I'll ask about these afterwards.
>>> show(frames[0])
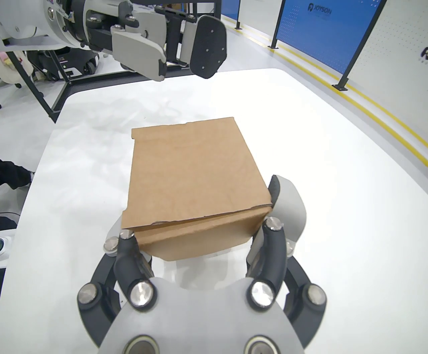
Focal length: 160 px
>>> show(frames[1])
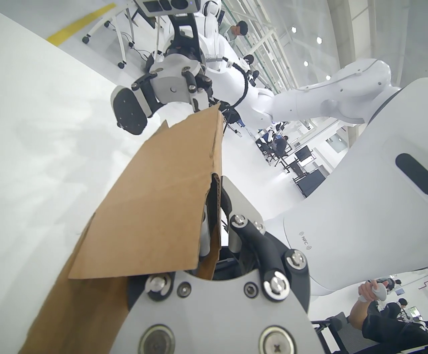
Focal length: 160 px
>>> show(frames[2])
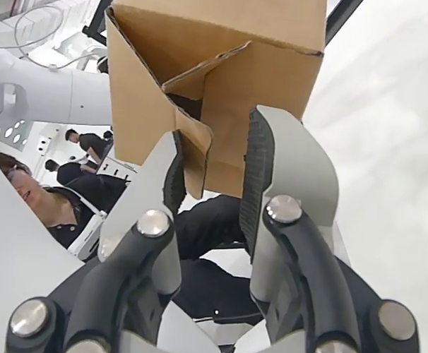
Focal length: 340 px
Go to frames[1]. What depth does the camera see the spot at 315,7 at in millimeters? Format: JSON {"result_mm": 3511}
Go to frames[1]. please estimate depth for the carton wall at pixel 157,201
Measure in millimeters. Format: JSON {"result_mm": 78}
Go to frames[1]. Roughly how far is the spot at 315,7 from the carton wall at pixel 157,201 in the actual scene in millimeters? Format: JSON {"result_mm": 5943}
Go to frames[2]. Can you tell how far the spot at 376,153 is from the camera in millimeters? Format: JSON {"result_mm": 383}
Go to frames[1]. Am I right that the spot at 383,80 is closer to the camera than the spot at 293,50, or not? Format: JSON {"result": true}
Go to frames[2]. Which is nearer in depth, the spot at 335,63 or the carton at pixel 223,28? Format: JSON {"result": "carton at pixel 223,28"}
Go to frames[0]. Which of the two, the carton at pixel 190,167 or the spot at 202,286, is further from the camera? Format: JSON {"result": "spot at 202,286"}
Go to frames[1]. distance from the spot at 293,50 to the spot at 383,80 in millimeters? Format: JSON {"result_mm": 6398}
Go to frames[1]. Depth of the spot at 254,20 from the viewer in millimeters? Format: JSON {"result_mm": 4583}
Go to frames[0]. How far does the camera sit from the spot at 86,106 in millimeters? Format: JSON {"result_mm": 343}
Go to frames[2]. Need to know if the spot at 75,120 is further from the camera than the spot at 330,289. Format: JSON {"result": true}
